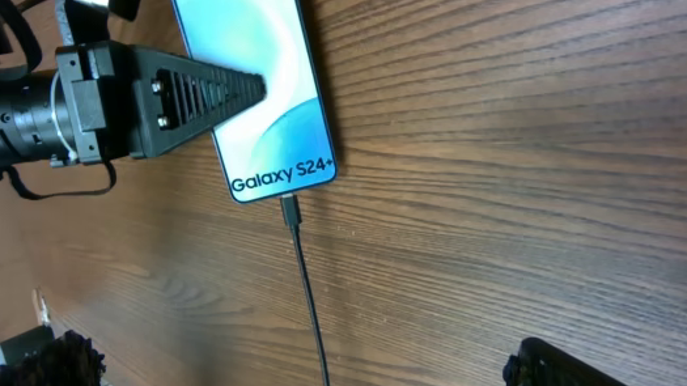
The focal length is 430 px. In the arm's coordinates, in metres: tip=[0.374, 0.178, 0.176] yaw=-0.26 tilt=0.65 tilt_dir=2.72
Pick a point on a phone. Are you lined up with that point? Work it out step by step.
Phone: at (237, 3)
Where the gripper would land, going straight down: (511, 181)
Error right in the picture ~ -0.171 m
Error up in the picture ~ 0.096 m
Picture right, in the arm's axes = (cos(yaw), sin(yaw)) = (cos(-0.26), sin(-0.26)) = (0.966, -0.257)
Picture up, in the arm's axes = (-sin(yaw), cos(yaw)) = (0.257, 0.966)
Move = error right * picture right + error up * picture up = -0.171 * (0.966, -0.257) + 0.096 * (0.257, 0.966) = (-0.141, 0.137) m
Target = tip + move = (0.374, 0.178) + (-0.141, 0.137) = (0.233, 0.315) m
Length of the move = sqrt((-0.141)**2 + 0.137**2) = 0.197 m
Lined up (within 0.02 m)? 0.197 >= 0.02, so no
